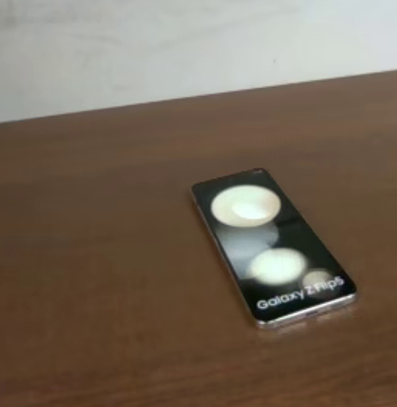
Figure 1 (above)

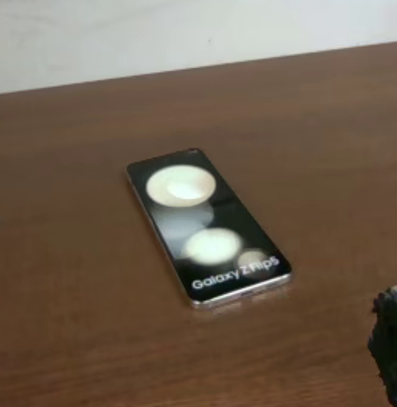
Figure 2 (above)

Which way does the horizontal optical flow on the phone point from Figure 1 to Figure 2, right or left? left
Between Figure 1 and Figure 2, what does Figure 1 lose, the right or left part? right
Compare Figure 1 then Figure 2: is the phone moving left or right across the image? left
